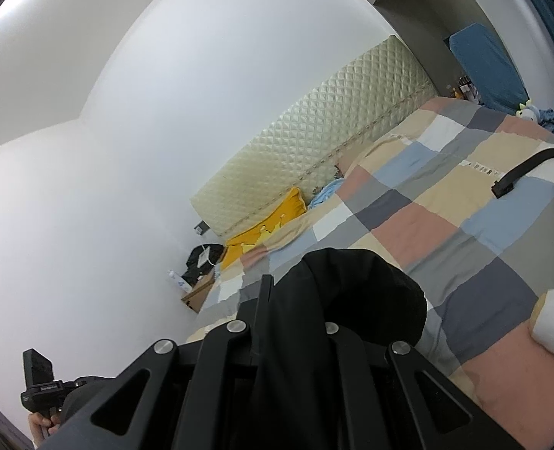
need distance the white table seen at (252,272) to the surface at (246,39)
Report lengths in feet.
No white table in view, so I can't say.
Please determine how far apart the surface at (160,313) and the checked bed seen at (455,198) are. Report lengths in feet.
The distance is about 6 feet.
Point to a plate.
No plate in view, so I can't say.
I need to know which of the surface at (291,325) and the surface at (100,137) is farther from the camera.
My answer is the surface at (100,137).
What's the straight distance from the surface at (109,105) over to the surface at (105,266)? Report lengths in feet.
Estimated: 4 feet.
